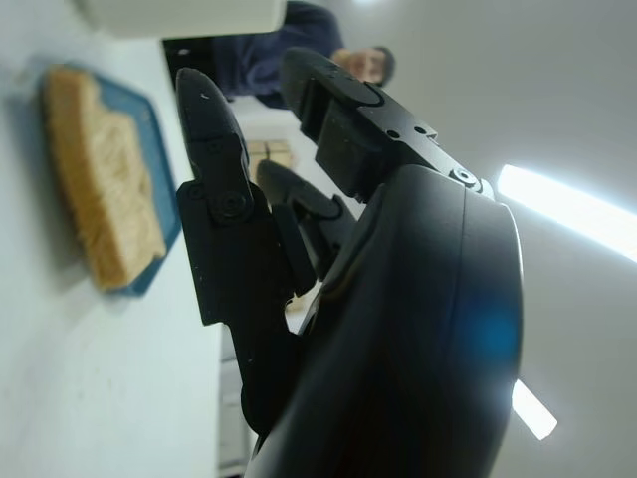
Is it more than 1 inch from the camera to point 212,272? Answer yes or no.
=> yes
Is point 78,336 less than 3 inches away from where the picture was taken? Answer yes or no.
=> no
Of point 73,314 and point 202,219, which sits deeper in the scene? Reply in plain English.
=> Of point 73,314 and point 202,219, the one farther from the camera is point 73,314.
